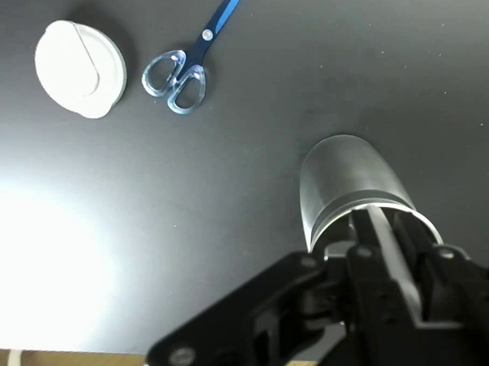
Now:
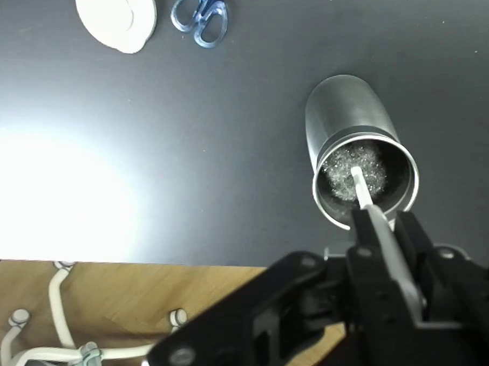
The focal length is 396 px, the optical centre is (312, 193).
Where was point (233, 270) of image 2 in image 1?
hidden
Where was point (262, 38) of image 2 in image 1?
[244, 105]
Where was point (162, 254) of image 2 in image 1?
[121, 343]
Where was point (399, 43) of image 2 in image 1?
[396, 114]
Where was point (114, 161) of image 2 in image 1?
[70, 236]
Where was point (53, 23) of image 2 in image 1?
[8, 84]
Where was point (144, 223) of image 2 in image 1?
[102, 307]
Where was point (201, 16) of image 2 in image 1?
[176, 81]
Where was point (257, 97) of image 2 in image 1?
[237, 169]
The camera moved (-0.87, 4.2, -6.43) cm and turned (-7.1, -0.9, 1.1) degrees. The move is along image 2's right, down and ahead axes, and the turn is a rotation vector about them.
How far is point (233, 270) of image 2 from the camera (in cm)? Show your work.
Same point in image 1: hidden, so can't triangulate
Estimated depth ~ 153.1 cm
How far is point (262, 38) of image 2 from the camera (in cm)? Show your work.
Same point in image 1: (244, 105)
Lens distortion: small
Without the rotation = (244, 105) rotated by (7.1, 0.9, -1.1) degrees = (246, 53)
Shift in x = 246 - 262 = -16 px
Pixels from centre = 246 - 312 = -66 px
Depth = (focal length * move right - pixels from centre * move ahead) / shift = (396 * (-0.87) - (-66) * (-6.43)) / (-16) = (-344.52 - 424.38) / (-16) = -768.9 / (-16) = 48.1 cm
